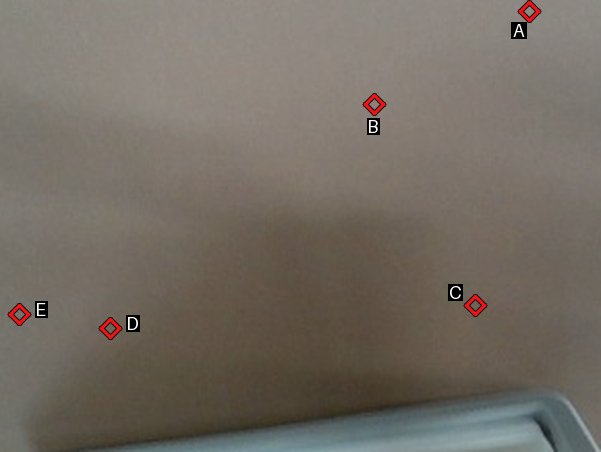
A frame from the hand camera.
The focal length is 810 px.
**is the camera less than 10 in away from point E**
Nope.

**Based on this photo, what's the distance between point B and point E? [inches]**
Roughly 7.2 in in a straight line.

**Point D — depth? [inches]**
Its depth is about 14.7 in.

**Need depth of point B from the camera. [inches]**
About 13.0 in.

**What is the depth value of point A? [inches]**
Looks like 12.4 in.

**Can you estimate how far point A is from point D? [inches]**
Estimated: 9.0 in.

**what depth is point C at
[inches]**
14.6 in or so.

